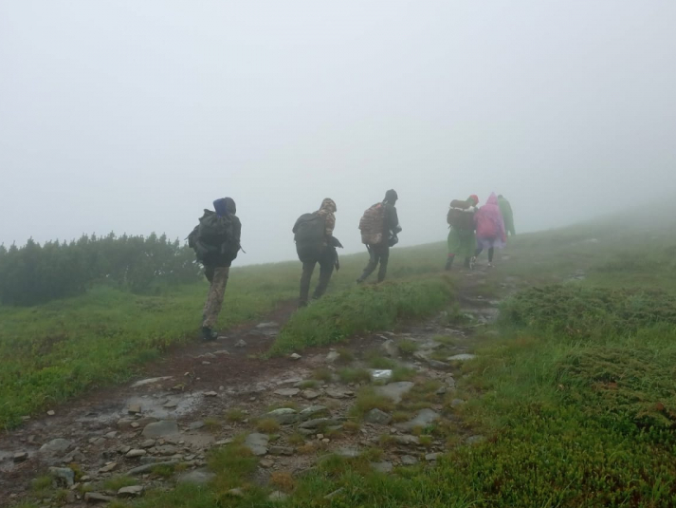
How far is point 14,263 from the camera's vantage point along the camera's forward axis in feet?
44.8

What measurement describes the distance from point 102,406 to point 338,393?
2.96 metres

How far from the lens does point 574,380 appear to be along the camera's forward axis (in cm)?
594

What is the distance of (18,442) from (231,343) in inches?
168

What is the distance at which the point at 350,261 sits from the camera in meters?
20.9

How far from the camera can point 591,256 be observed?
59.6 ft

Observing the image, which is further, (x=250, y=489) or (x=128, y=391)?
(x=128, y=391)

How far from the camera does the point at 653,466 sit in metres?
4.20

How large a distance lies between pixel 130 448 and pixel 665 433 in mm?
5076

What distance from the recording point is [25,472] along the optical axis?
16.6ft

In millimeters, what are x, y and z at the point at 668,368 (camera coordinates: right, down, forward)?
(3618, 1255, 5820)

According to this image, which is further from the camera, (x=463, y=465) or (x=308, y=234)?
(x=308, y=234)

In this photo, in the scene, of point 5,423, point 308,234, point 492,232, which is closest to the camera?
point 5,423

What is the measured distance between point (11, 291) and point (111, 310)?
11.5 feet

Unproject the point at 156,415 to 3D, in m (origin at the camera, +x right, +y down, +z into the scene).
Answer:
(-2.16, 1.92, 6.43)

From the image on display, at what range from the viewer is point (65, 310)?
40.0ft

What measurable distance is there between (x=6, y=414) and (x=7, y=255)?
8.91 m

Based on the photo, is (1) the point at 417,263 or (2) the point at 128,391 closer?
(2) the point at 128,391

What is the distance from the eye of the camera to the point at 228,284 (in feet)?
53.7

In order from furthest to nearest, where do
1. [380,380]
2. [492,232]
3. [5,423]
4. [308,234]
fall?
1. [492,232]
2. [308,234]
3. [380,380]
4. [5,423]

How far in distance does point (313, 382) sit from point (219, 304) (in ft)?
12.1

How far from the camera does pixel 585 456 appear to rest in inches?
172

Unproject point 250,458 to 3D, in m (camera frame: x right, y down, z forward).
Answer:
(-0.81, 1.91, 5.03)
